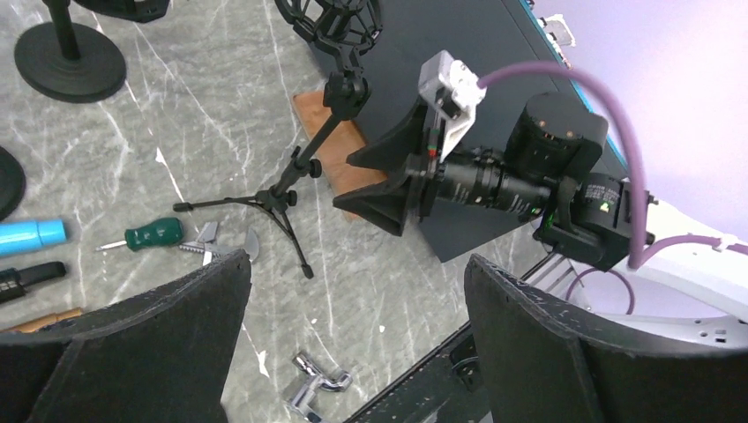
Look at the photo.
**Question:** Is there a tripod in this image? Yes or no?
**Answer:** yes

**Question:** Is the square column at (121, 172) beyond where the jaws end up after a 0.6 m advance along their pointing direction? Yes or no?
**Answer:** I don't see a square column.

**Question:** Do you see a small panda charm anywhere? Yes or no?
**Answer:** no

